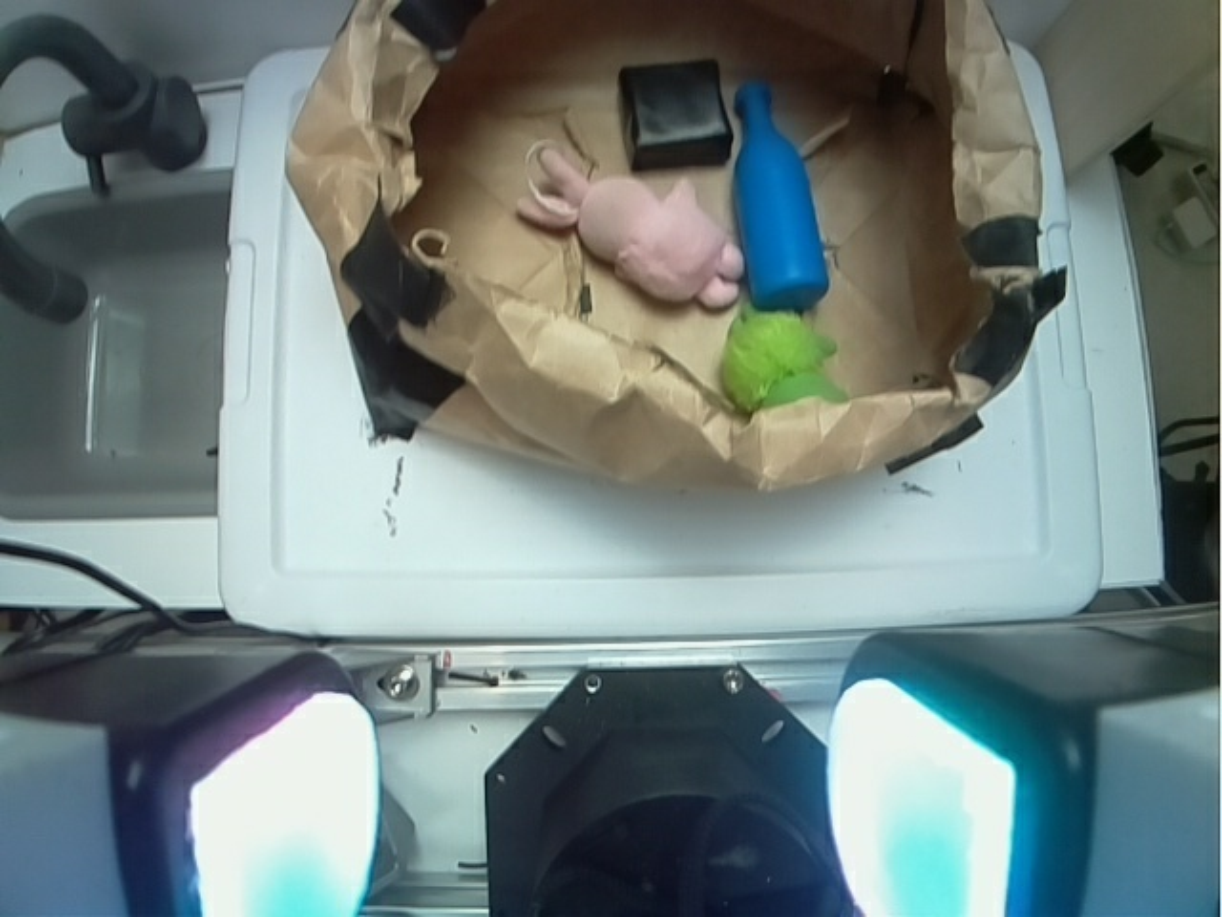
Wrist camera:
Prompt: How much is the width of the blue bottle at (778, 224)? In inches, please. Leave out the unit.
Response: 1.3

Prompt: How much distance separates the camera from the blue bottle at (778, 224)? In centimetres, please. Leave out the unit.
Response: 26.7

